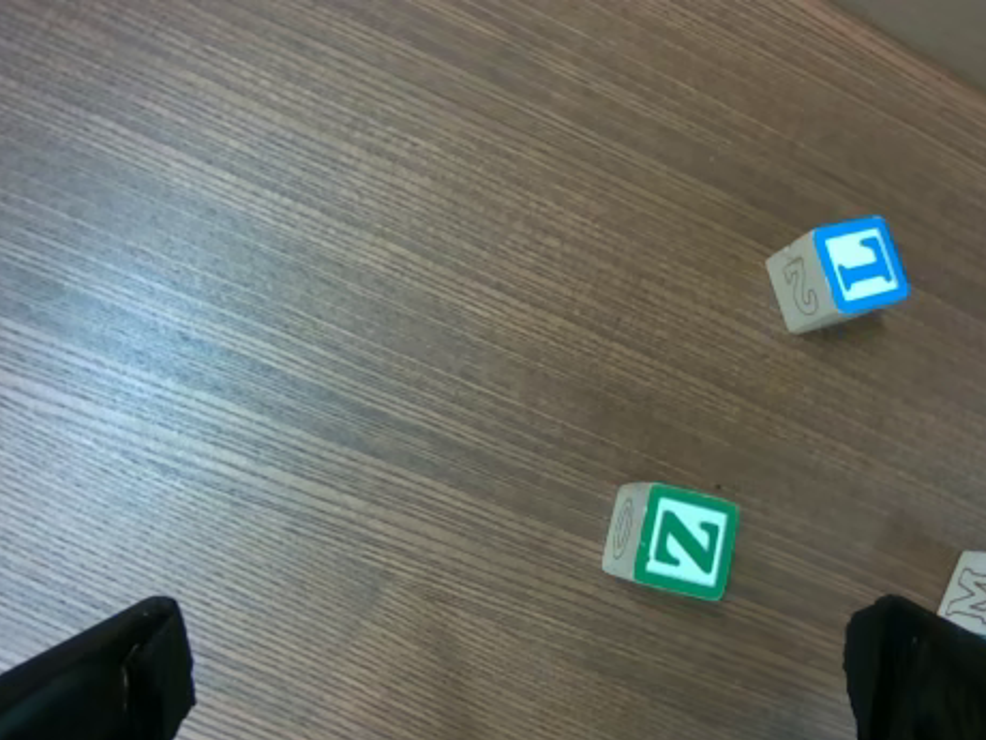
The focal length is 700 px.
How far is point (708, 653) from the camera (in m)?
0.24
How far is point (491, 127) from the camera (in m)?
0.26
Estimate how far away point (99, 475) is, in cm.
21.0
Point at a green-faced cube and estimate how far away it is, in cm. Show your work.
Pixel: (669, 539)
Edges: (612, 524), (729, 553)
Apparent span = sqrt((729 - 612)**2 + (553 - 524)**2) = 121 px
Actual span ~ 3.8 cm
Distance from the camera = focal length * actual span / apparent span = 700 * 3.8 / 121 = 22.0 cm
